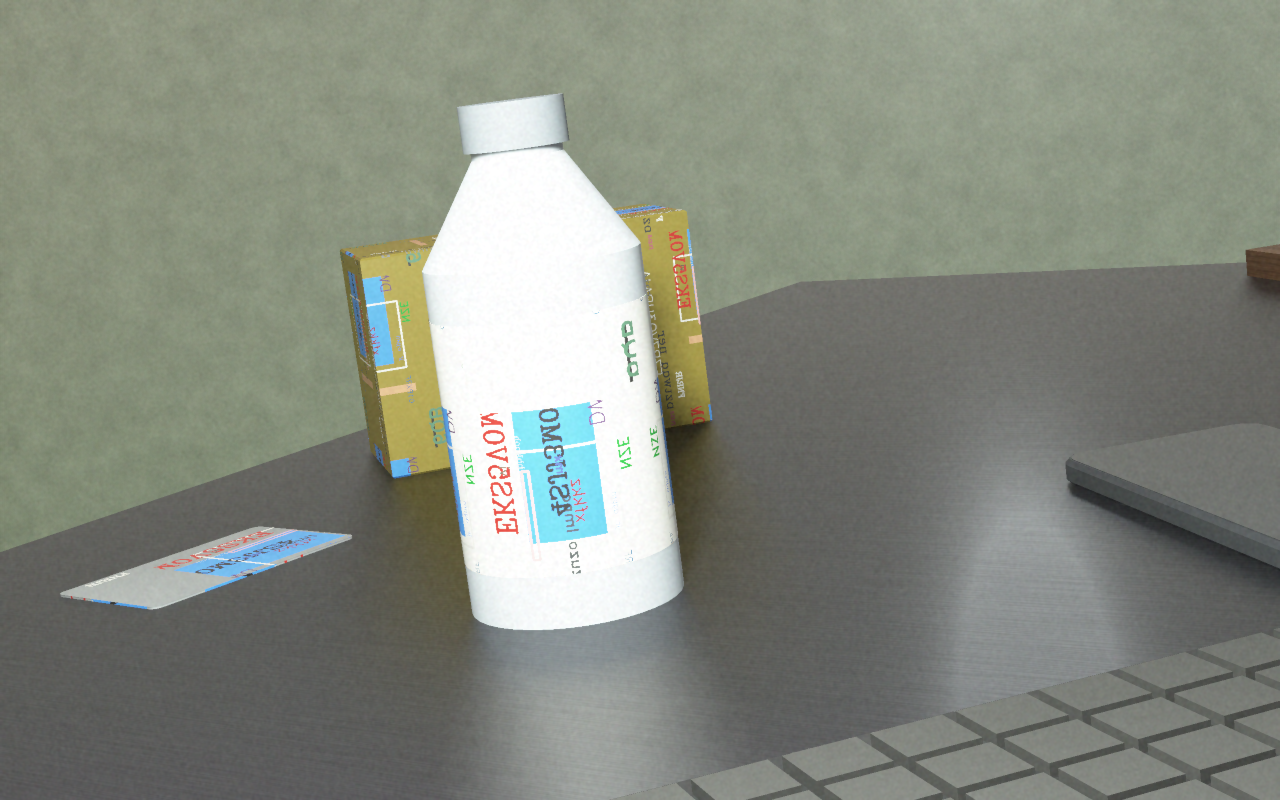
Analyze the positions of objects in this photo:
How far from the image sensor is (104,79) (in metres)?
3.876

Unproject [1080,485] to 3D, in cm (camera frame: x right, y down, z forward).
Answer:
(13.9, 2.7, 61.8)

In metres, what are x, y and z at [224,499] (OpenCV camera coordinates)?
(-0.165, 0.039, 0.777)

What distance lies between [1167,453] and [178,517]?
37.1 cm

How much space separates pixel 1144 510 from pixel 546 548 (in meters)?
0.179

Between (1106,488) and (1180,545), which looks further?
(1106,488)

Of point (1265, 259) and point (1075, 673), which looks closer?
point (1075, 673)

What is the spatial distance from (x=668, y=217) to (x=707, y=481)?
13.8 cm

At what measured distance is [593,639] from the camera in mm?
527

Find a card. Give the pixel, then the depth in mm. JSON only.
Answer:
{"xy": [204, 567], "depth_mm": 663}

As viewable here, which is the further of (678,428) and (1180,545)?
(678,428)

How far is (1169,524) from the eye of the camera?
1.856ft

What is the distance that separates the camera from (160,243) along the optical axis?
3922 millimetres

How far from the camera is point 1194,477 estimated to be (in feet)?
1.913

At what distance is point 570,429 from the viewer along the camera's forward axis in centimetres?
53.2

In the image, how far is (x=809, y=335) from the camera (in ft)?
3.279

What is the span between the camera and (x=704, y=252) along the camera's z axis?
3.725 meters

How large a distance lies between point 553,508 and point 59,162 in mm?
3614
